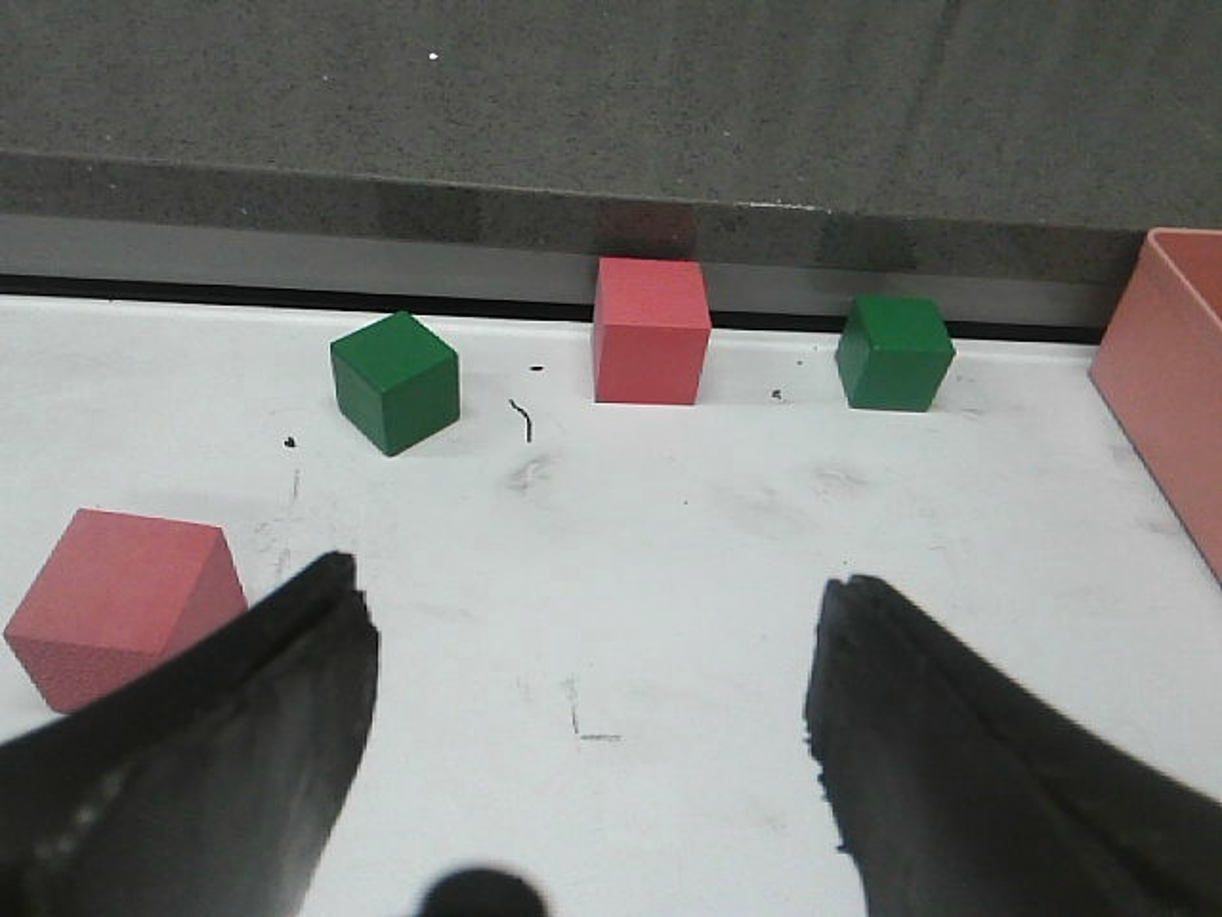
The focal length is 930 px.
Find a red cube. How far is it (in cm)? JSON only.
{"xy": [652, 304], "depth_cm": 51.7}
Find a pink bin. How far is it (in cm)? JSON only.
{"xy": [1156, 371], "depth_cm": 53.6}
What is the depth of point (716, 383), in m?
0.567
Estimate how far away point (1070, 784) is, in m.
0.072
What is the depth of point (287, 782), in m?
0.091
